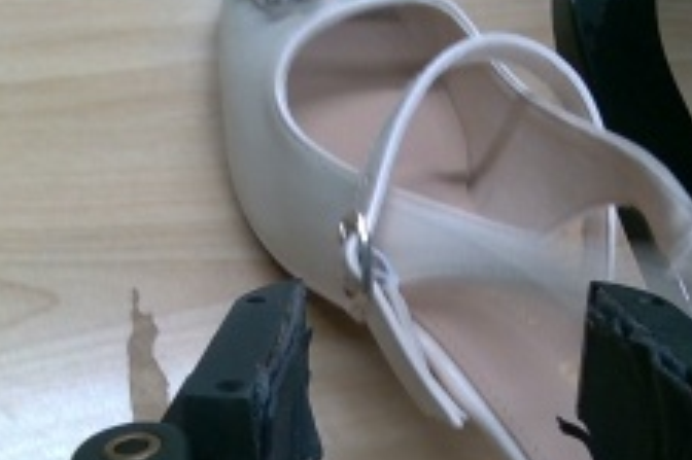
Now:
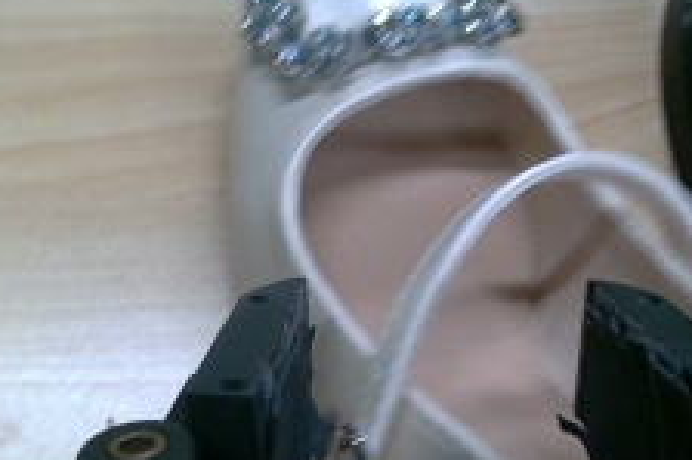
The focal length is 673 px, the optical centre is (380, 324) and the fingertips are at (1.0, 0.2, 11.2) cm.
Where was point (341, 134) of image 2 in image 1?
[312, 53]
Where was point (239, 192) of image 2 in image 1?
[232, 103]
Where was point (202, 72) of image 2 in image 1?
[187, 23]
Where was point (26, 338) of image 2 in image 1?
[59, 228]
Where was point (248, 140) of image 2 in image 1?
[238, 61]
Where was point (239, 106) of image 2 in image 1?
[227, 38]
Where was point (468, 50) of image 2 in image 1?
out of view
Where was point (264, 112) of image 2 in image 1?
[251, 33]
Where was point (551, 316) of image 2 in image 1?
[484, 192]
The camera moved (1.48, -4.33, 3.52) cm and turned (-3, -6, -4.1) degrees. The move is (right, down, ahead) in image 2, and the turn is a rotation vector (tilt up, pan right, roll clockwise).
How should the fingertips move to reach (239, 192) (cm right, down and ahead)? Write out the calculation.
In image 1: (232, 103)
Lens distortion: small
Corrected for the turn = (232, 103) rotated by (3, 6, 4.1) degrees = (320, 60)
Parallax in y = 60 - 192 = -132 px
Pixels from centre = 60 - 324 = -264 px
Depth = (focal length · move down - pixels from centre · move ahead) / parallax = (673 · (-4.33) - (-264) · 3.52) / (-132) = (-2914.09 - (-929.28)) / (-132) = -1984.81 / (-132) = 15.0 cm
Right of the camera = (x - centre x) · depth / focal length = (239 - 380) · 15.0 / 673 = -3.1 cm
Down from the camera = (y - centre y) · depth / focal length = (192 - 324) · 15.0 / 673 = -2.9 cm
From the fingertips = (right, down, depth) - fingertips = (-3.1, -2.9, 15.0) - (1.0, 0.2, 11.2) = (-4.1, -3.1, 3.8) cm
Between the fingers? no
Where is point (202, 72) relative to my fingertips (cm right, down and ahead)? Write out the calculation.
In image 1: (187, 23)
Lens distortion: small
Corrected for the turn = (187, 23) rotated by (3, 6, 4.1) degrees = (280, -24)
Parallax in y = -24 - 72 = -96 px
Pixels from centre = -24 - 324 = -348 px
Depth = (focal length · move down - pixels from centre · move ahead) / parallax = (673 · (-4.33) - (-348) · 3.52) / (-96) = (-2914.09 - (-1224.96)) / (-96) = -1689.13 / (-96) = 17.6 cm
Right of the camera = (x - centre x) · depth / focal length = (202 - 380) · 17.6 / 673 = -4.7 cm
Down from the camera = (y - centre y) · depth / focal length = (72 - 324) · 17.6 / 673 = -6.6 cm
From the fingertips = (right, down, depth) - fingertips = (-4.7, -6.6, 17.6) - (1.0, 0.2, 11.2) = (-5.7, -6.8, 6.4) cm
Between the fingers? no
